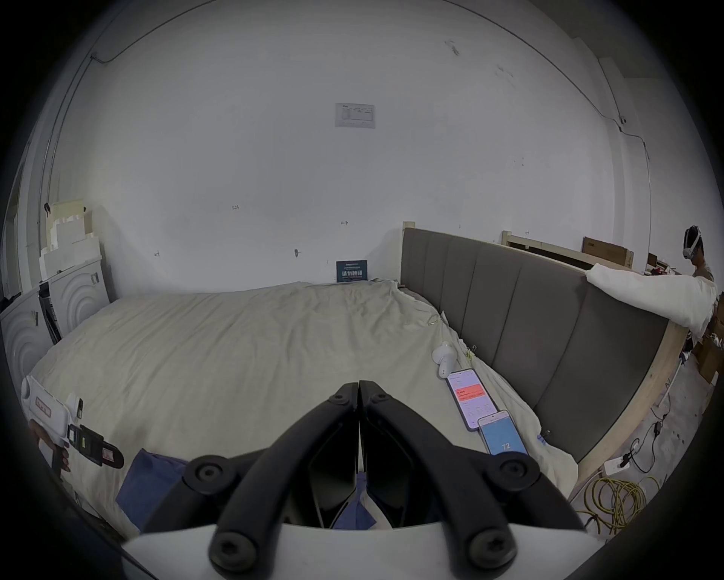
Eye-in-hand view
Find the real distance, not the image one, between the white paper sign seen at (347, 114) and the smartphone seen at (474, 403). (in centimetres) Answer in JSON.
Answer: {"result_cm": 135.7}
